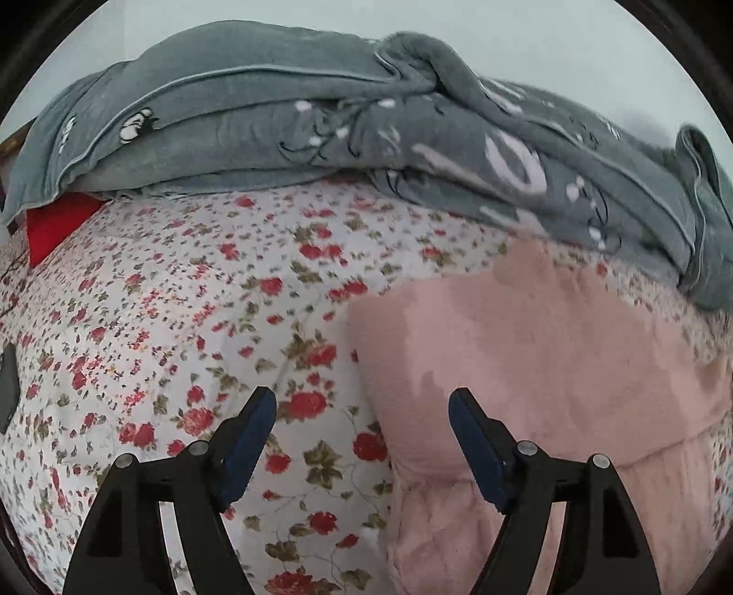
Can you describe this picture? A gripper's two dark fingers reach over a flowery sheet where a pink piece of clothing is spread out, with a bunched-up grey blanket behind it.
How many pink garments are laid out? There is one pink garment.
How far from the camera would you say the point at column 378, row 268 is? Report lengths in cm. Approx. 25.6 cm.
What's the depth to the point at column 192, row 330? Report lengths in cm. Approx. 19.4 cm.
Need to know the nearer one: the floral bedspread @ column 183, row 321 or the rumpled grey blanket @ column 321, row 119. The floral bedspread.
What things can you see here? I can see a pink garment, a floral sheet, a grey blanket, a bit of red fabric, a pale wall and two gripper fingers.
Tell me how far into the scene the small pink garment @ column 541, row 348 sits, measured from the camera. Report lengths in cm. Approx. 18.8 cm.
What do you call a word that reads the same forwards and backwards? It is called a palindrome.
